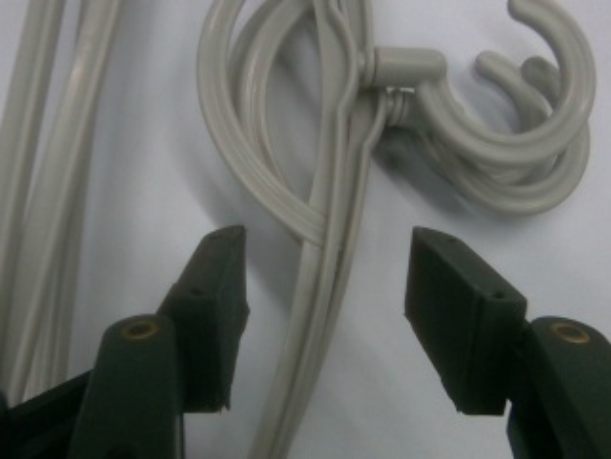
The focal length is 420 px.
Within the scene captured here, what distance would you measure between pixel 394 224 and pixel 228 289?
9.5 cm

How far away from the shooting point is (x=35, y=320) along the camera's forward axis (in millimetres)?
111

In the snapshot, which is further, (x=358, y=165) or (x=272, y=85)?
(x=272, y=85)

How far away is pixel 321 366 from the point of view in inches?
5.46

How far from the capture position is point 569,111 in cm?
14.8

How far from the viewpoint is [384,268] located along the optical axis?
15.5 cm

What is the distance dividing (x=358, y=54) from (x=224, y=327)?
106mm

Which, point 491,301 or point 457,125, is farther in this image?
point 457,125

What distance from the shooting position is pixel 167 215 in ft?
0.49

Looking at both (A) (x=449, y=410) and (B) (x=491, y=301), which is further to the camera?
(A) (x=449, y=410)

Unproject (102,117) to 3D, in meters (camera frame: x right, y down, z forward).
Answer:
(-0.079, -0.043, 0.157)

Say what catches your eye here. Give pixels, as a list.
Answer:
- hangers [268,173]

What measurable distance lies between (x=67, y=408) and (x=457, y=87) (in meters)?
0.18

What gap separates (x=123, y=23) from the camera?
167 mm

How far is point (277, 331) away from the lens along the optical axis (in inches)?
5.71

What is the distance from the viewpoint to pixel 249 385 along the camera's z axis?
0.14 m

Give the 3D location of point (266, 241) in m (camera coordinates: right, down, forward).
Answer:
(-0.015, 0.005, 0.152)

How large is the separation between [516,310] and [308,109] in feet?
0.39
